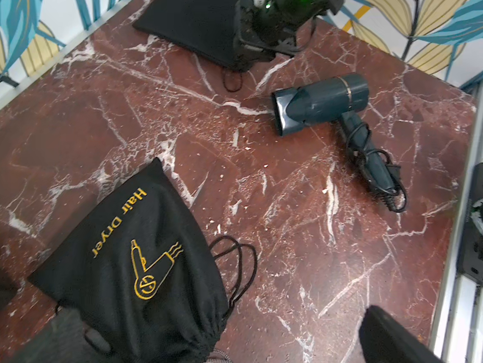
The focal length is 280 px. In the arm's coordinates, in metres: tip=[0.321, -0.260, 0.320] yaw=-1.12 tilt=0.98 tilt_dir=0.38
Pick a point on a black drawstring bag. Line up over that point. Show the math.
Black drawstring bag: at (148, 269)
Going straight down, the gripper lands at: (197, 323)
Gap right in the image ≈ -0.058 m
Gap up in the image ≈ 0.052 m
Image right, in the arm's axes = (cos(yaw), sin(yaw)) = (cos(-1.12), sin(-1.12)) = (0.436, -0.900)
Image up, in the arm's axes = (-sin(yaw), cos(yaw)) = (0.900, 0.436)
Move = gap right × image right + gap up × image up = -0.058 × (0.436, -0.900) + 0.052 × (0.900, 0.436) = (0.022, 0.075) m
Target = tip + move = (0.321, -0.260) + (0.022, 0.075) = (0.343, -0.185) m
Length of the move = √(0.022² + 0.075²) = 0.078 m
Already lined up (within 0.02 m)? 0.078 ≥ 0.02, so no
